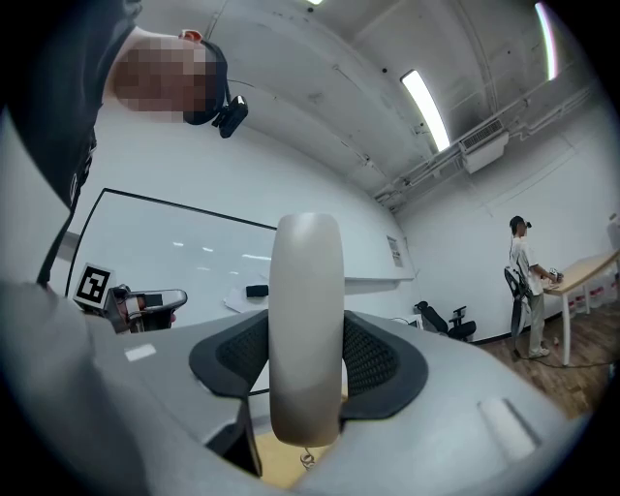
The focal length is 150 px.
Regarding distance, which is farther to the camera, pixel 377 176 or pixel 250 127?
pixel 377 176

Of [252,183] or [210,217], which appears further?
[252,183]

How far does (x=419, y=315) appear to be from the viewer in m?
1.307

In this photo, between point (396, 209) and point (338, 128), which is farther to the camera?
point (396, 209)

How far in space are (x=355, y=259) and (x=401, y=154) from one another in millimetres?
2106

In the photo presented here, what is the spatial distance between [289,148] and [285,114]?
1.416 feet

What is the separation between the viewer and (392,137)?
1.803 meters

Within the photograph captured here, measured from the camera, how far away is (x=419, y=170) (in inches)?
87.89

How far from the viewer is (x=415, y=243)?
272.4 centimetres

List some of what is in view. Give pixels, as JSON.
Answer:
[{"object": "upright telephone handset", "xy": [305, 271]}]

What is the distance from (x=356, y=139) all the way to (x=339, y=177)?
655 mm

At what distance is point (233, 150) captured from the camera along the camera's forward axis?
1149 millimetres

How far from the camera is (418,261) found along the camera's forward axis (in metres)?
2.588

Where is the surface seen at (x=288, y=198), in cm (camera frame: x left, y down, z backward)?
(20.7, -43.0, -131.6)

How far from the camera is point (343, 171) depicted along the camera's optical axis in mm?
2220

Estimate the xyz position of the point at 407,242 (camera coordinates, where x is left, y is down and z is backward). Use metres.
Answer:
(-2.123, -0.037, -2.867)

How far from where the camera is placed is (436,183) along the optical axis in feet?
8.028

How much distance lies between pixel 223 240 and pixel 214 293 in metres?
0.268
